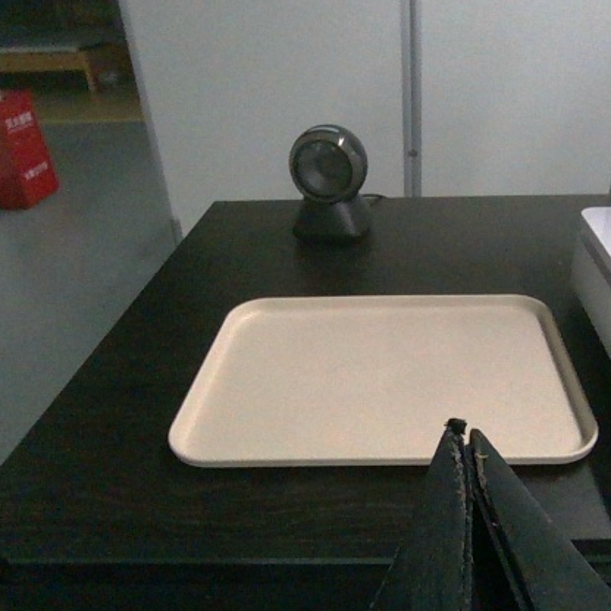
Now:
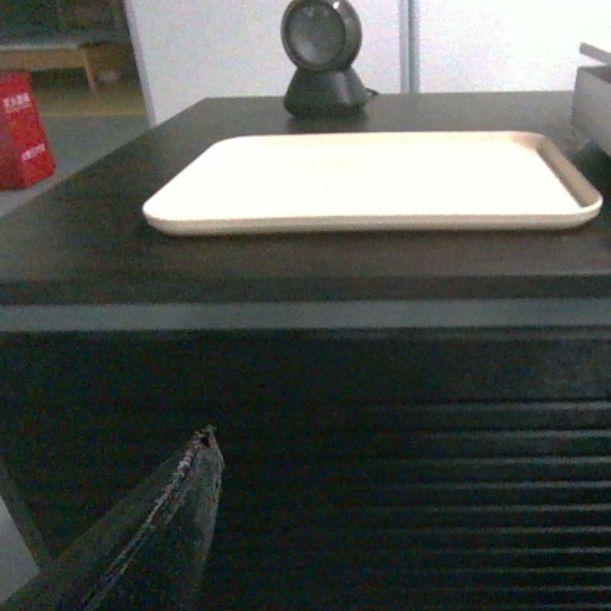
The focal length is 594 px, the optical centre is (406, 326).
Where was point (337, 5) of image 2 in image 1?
[341, 142]
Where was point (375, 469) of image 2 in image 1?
out of view
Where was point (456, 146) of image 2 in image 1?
[459, 307]
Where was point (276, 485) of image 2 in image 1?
out of view
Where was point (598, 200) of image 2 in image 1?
[594, 432]
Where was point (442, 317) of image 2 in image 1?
hidden
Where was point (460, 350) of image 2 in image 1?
hidden
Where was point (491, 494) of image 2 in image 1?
out of view
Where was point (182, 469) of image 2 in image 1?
on the gripper
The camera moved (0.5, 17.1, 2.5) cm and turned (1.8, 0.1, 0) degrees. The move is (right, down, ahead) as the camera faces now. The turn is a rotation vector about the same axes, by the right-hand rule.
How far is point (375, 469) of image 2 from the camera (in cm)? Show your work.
In image 1: out of view, so can't triangulate
Depth ≈ 38.9 cm
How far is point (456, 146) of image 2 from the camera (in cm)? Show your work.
In image 1: (459, 307)
Lens distortion: small
With the camera's turn undone = (459, 307) rotated by (-1.8, -0.1, 0) degrees = (458, 326)
Parallax in y = 326 − 146 = 180 px
Pixels from centre = 326 − 326 = 0 px
Depth = (focal length × move down − pixels from centre × move ahead) ÷ parallax = (594 × 17.1 − 0 × 2.5) ÷ 180 = (10157.4 − 0) ÷ 180 = 10157.4 ÷ 180 = 56.4 cm
